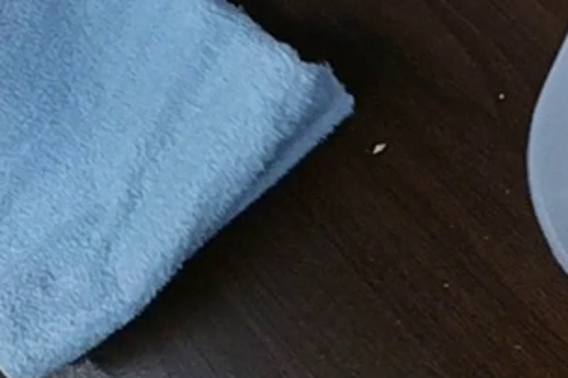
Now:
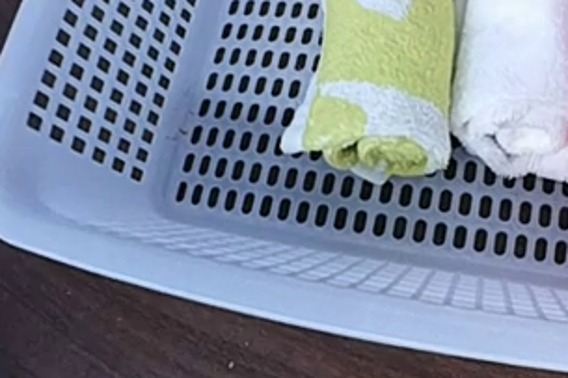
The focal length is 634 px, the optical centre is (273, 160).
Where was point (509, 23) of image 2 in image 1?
out of view
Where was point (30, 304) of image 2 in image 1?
[377, 282]
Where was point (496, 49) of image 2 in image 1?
out of view
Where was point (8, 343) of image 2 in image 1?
[321, 326]
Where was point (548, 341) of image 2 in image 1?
out of view
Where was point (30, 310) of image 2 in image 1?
[375, 290]
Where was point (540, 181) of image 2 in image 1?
out of view
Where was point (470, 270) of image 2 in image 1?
out of view
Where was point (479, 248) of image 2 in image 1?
out of view
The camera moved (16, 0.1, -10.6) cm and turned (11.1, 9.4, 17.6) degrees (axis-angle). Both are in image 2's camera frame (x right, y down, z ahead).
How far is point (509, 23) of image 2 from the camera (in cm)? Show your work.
Same point in image 1: out of view, so can't triangulate
Depth by eye ≈ 24.9 cm
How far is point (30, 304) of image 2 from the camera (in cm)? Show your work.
Same point in image 1: (377, 282)
Lens distortion: too large to triangulate
Depth by eye ≈ 33.6 cm
